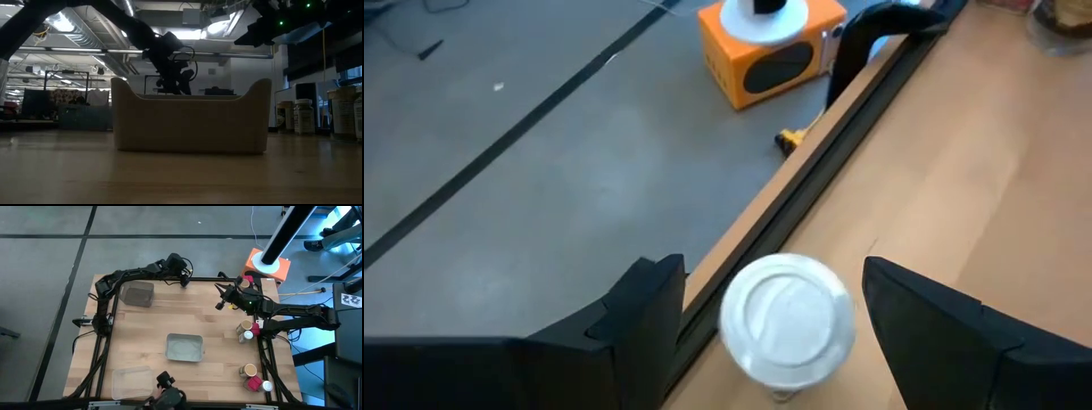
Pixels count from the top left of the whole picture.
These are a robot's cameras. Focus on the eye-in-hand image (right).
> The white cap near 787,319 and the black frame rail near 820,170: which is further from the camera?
black frame rail
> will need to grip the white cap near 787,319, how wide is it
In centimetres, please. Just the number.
4.4
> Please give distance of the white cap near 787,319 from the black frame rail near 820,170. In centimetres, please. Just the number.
15.4
